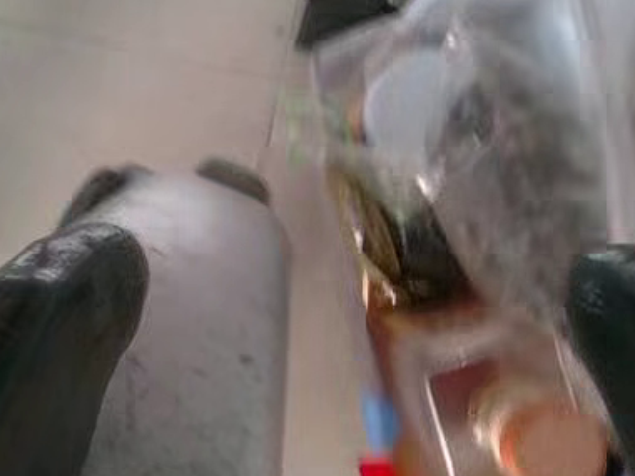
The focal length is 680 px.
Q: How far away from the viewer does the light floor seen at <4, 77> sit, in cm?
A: 57.1 centimetres.
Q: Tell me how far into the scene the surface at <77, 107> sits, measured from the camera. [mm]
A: 581 millimetres.
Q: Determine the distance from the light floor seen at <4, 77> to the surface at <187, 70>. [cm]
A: 16.1 centimetres.
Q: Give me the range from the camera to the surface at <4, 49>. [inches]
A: 22.4 inches.
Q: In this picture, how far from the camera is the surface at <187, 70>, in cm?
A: 59.0 centimetres.
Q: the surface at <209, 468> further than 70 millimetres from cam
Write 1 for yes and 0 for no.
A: 1
